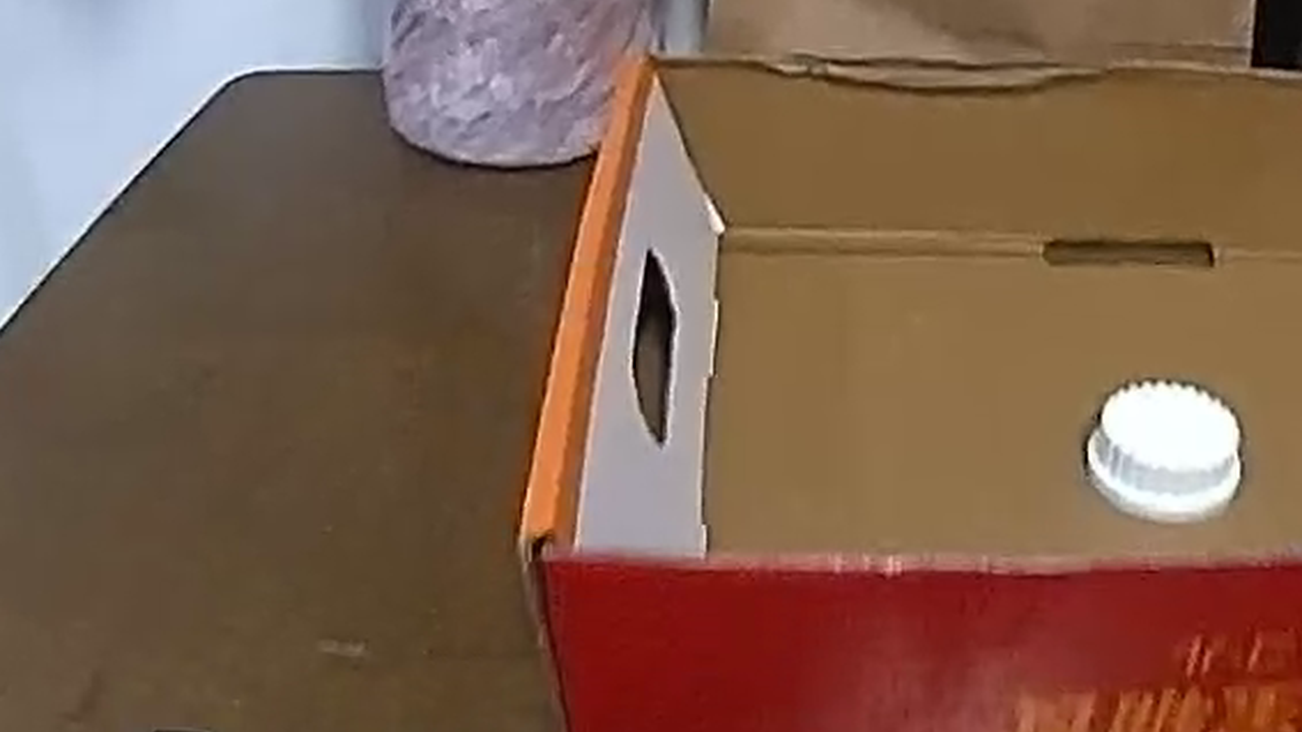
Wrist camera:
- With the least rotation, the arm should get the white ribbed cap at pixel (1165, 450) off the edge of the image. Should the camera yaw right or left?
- Left.
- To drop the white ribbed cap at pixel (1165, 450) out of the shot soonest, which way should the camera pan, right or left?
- Left.
